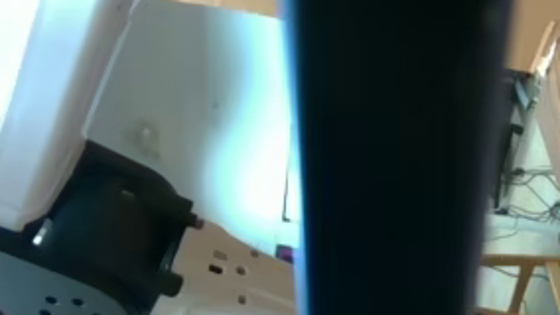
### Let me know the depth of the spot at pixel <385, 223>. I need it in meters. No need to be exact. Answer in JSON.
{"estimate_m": 0.04}

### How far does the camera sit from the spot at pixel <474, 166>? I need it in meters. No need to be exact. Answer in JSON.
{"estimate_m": 0.04}

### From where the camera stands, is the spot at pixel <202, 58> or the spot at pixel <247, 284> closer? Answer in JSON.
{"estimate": "spot at pixel <247, 284>"}

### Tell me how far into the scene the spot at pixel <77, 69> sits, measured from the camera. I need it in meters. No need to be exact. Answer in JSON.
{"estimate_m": 0.28}

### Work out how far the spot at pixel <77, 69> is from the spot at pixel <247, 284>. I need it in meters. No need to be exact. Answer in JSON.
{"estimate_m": 0.15}

